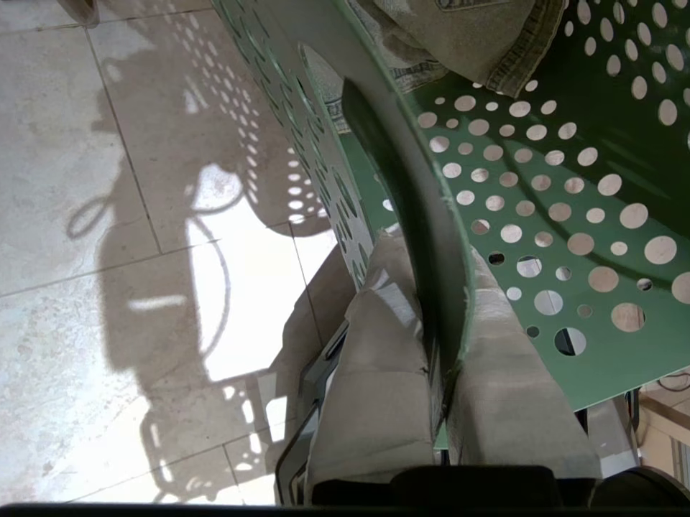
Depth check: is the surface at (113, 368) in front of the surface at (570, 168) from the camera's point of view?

No.

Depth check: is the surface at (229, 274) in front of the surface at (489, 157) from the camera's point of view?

No.

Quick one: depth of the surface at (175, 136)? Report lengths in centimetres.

72 cm.

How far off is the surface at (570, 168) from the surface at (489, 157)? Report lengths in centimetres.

6 cm.

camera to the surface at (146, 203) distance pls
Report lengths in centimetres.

72 cm.

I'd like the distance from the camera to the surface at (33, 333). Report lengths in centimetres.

71 cm.

